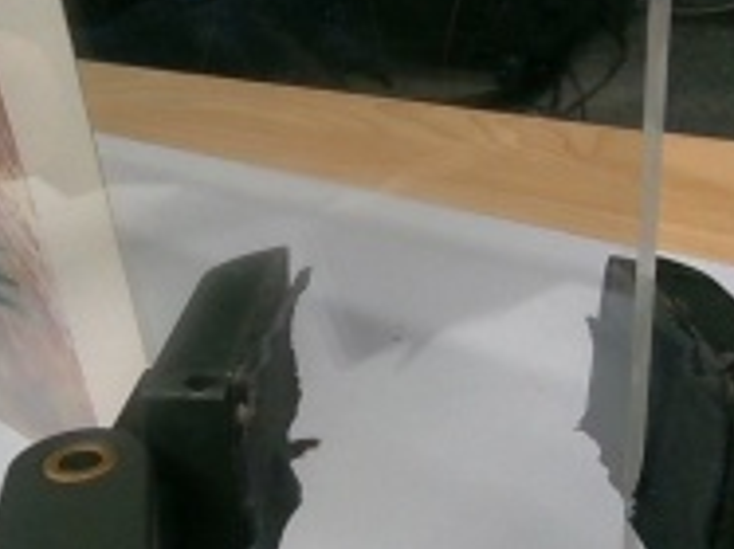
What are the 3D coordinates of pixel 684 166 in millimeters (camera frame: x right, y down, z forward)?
(129, -44, 348)

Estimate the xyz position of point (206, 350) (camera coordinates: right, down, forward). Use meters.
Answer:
(-0.015, 0.007, 0.081)

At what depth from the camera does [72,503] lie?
0.210ft

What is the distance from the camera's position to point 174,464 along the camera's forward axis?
0.07 meters

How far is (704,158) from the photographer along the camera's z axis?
1.144 feet

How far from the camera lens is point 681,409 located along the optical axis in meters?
0.08

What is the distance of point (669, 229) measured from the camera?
12.68 inches

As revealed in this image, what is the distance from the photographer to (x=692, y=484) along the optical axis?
8.0cm

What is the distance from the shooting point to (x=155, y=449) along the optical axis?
0.245ft

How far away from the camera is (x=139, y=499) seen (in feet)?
0.21

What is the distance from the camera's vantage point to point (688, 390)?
0.08m

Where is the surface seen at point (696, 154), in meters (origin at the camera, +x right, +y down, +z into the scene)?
(0.136, -0.049, 0.352)
